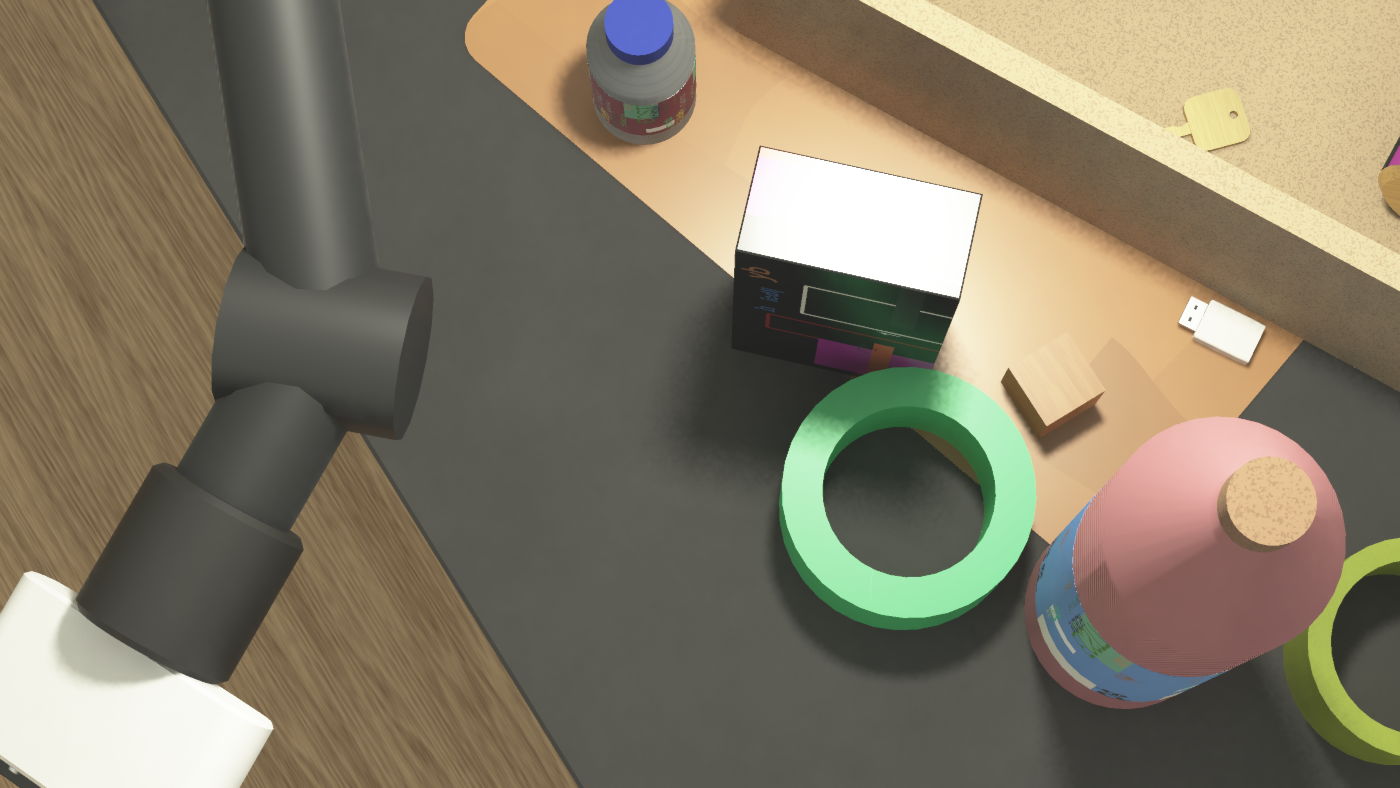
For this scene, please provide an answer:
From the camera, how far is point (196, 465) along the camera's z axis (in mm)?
942

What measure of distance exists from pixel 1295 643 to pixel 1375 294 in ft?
0.53

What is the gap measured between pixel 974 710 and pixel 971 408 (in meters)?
0.14

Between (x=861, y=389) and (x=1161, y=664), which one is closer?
(x=1161, y=664)

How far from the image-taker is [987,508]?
1134 millimetres

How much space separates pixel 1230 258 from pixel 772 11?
0.23m

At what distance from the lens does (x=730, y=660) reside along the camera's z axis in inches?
44.71

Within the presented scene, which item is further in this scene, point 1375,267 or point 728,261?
point 728,261

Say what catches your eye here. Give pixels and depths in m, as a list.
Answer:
- key [1214,120]: 1.179 m
- bottle [642,69]: 1.104 m

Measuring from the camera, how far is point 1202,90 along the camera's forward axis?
1.19 meters

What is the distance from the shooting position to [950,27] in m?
1.07

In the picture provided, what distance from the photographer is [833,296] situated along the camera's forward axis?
1.03 metres

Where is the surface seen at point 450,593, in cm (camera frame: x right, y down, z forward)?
(-19.0, 15.2, 191.9)

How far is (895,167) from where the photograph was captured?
1.18 meters

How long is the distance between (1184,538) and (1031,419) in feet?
0.91

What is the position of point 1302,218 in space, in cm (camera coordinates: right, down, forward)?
(25.2, -7.3, 105.1)

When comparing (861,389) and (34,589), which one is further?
(861,389)

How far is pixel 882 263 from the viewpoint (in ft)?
3.25
